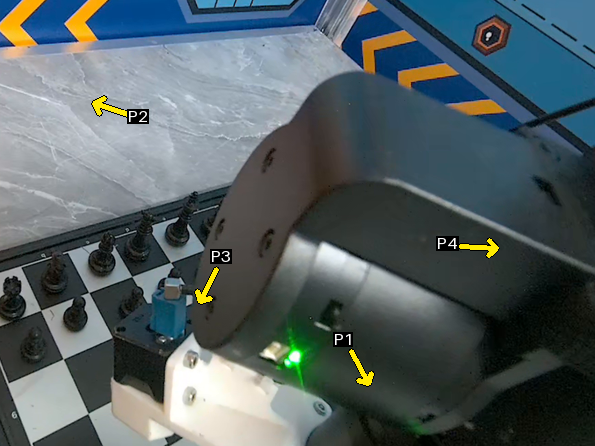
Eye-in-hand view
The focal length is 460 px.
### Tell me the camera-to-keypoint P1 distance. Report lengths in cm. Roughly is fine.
Approximately 11 centimetres

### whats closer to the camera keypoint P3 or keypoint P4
Keypoint P4

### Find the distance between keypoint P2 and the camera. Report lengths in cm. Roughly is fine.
Approximately 45 centimetres

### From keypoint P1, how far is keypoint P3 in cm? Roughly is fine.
Approximately 5 centimetres

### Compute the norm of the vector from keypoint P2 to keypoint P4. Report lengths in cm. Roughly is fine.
Approximately 44 centimetres

